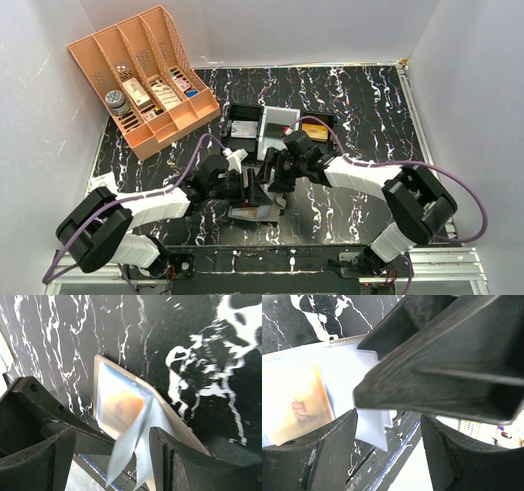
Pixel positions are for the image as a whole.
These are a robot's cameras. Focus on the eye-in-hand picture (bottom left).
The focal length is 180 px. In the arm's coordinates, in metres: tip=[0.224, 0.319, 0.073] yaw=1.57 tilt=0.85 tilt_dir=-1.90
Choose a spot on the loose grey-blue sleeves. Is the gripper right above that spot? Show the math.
Loose grey-blue sleeves: at (129, 456)
Where the gripper would land: (150, 406)
Offset right in the picture ≈ -0.001 m
Offset up in the picture ≈ -0.055 m
Picture right, in the arm's axes = (cos(yaw), sin(yaw)) = (cos(1.57), sin(1.57)) = (0.001, 1.000)
Picture up, in the arm's axes = (-sin(yaw), cos(yaw)) = (-1.000, 0.001)
Move = offset right × picture right + offset up × picture up = -0.001 × (0.001, 1.000) + (-0.055) × (-1.000, 0.001) = (0.055, -0.001) m
New position = tip + move = (0.224, 0.319) + (0.055, -0.001) = (0.279, 0.318) m
Distance to move = √(0.055² + (-0.001)²) = 0.055 m
Lined up (within 0.02 m)? 0.055 ≥ 0.02, so no
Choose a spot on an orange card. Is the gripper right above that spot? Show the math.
Orange card: at (126, 407)
Where the gripper would land: (150, 406)
Offset right in the picture ≈ -0.025 m
Offset up in the picture ≈ -0.013 m
Picture right, in the arm's axes = (cos(yaw), sin(yaw)) = (cos(1.57), sin(1.57)) = (0.001, 1.000)
Picture up, in the arm's axes = (-sin(yaw), cos(yaw)) = (-1.000, 0.001)
Move = offset right × picture right + offset up × picture up = -0.025 × (0.001, 1.000) + (-0.013) × (-1.000, 0.001) = (0.013, -0.025) m
New position = tip + move = (0.224, 0.319) + (0.013, -0.025) = (0.237, 0.294) m
Distance to move = √(0.013² + (-0.025)²) = 0.028 m
Lined up (within 0.02 m)? 0.028 ≥ 0.02, so no
